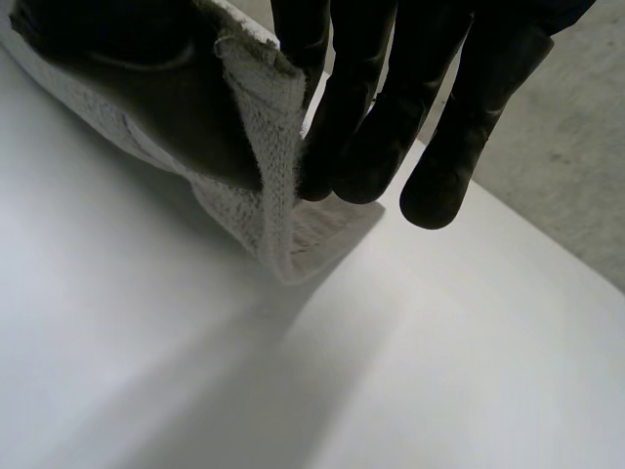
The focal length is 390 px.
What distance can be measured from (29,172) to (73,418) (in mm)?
168

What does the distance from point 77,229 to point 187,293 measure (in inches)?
3.13

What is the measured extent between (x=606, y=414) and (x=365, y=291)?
0.261 meters

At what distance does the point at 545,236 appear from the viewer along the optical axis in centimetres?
63.9

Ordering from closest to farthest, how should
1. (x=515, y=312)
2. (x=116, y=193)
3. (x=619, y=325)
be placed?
(x=116, y=193) < (x=515, y=312) < (x=619, y=325)

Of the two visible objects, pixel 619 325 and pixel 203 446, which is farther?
pixel 619 325

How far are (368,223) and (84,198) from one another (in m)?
0.247

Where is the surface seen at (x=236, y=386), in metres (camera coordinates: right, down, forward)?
(-0.040, 0.085, 0.210)

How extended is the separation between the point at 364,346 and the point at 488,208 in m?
0.422

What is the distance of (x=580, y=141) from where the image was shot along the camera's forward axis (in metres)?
0.586

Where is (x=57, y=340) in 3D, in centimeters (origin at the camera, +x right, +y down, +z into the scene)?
(-12.4, 5.4, 18.8)

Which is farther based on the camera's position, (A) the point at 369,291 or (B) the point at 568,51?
(B) the point at 568,51

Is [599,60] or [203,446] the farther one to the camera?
[599,60]

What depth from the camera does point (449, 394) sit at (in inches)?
10.94

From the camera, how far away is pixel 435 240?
1.427 feet

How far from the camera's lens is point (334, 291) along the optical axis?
30.1 centimetres

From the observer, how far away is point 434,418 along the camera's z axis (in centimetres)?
25.6

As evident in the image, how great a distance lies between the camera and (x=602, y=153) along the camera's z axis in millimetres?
576

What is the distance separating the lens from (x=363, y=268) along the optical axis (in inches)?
13.30

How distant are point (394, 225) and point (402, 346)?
0.526ft

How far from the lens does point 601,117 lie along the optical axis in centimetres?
56.3

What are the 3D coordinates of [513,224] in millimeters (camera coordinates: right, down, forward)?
(315, -11, 591)

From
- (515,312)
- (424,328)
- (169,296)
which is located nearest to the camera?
(169,296)
